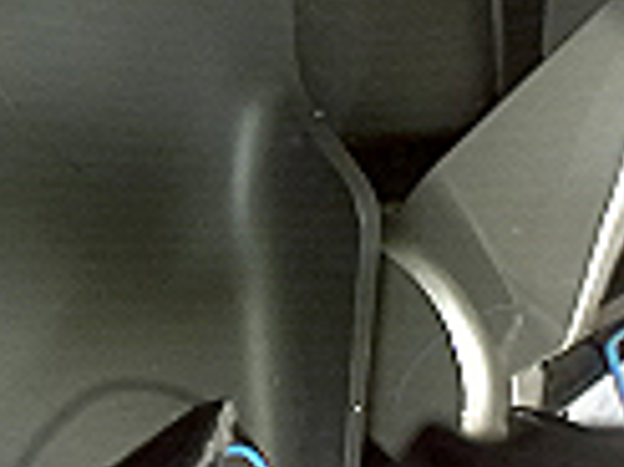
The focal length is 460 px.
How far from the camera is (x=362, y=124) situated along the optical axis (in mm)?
257

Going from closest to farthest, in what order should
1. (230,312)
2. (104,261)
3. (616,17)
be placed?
(616,17), (104,261), (230,312)

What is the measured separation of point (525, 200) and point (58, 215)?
15.2 centimetres

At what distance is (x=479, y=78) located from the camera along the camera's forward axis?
310 mm

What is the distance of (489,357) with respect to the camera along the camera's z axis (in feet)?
0.535

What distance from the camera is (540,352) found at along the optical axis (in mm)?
152

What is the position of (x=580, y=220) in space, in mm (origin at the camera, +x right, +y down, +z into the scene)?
(79, -4, 140)

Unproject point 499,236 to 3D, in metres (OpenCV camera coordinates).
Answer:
(0.062, 0.001, 0.157)

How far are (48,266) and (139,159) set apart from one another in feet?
0.157

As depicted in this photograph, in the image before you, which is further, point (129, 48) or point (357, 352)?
point (357, 352)

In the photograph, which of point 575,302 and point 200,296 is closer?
point 575,302

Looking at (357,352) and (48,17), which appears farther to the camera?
(357,352)

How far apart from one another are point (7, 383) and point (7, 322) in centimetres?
2.2

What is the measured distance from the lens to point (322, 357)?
7.82 inches

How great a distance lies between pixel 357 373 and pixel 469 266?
0.067 metres

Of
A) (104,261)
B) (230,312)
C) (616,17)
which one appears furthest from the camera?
(230,312)

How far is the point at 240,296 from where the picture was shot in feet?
0.628

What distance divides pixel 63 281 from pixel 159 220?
0.039 m

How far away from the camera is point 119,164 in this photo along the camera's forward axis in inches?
6.10

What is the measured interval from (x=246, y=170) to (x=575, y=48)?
0.114 m

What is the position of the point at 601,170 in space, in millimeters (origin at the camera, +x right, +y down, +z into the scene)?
(82, -18, 135)

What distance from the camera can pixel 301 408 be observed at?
21.1cm

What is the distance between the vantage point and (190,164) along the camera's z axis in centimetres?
17.0
